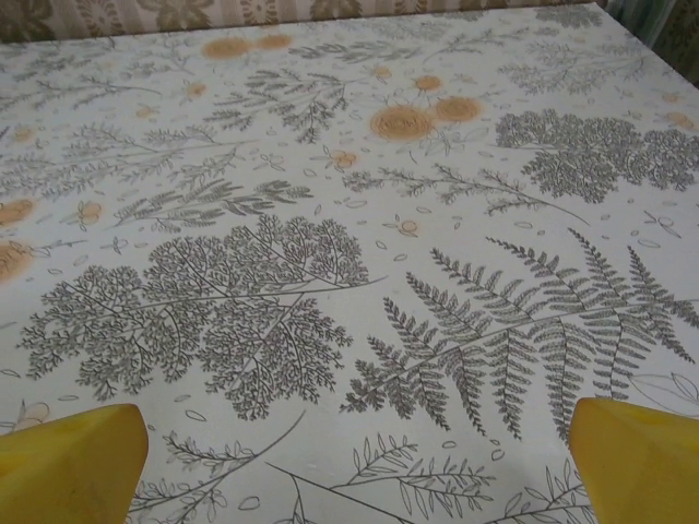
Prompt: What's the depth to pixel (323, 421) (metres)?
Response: About 0.16 m

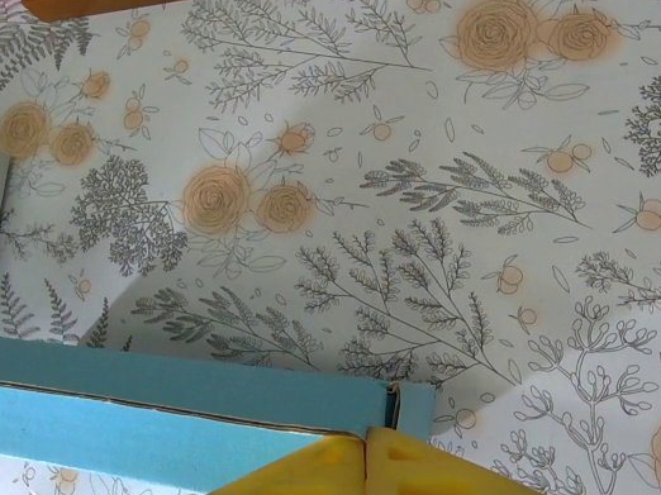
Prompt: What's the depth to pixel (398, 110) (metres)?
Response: About 0.26 m

